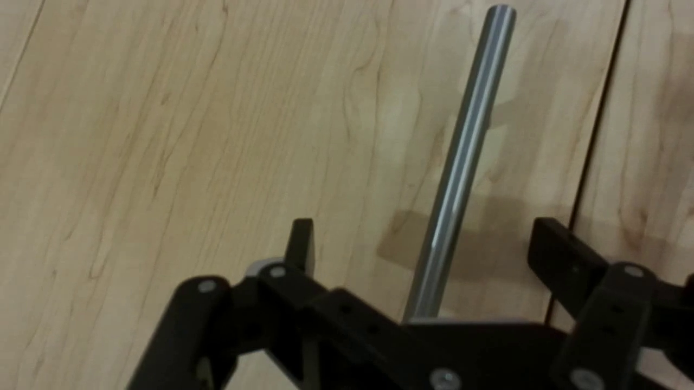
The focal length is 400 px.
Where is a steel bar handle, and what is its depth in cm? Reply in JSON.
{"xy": [461, 162], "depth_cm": 15.1}
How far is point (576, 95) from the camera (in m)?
0.172
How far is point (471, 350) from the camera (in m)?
0.087
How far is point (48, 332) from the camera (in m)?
0.238
